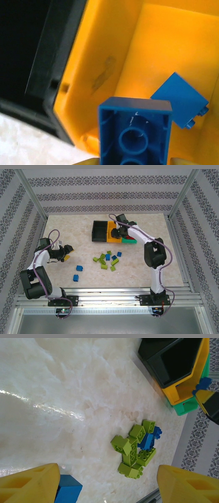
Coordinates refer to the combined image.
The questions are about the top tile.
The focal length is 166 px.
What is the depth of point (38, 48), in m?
0.214
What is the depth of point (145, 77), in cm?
17.9
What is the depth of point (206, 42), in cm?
16.6
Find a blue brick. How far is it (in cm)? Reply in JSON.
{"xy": [134, 152], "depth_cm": 7.8}
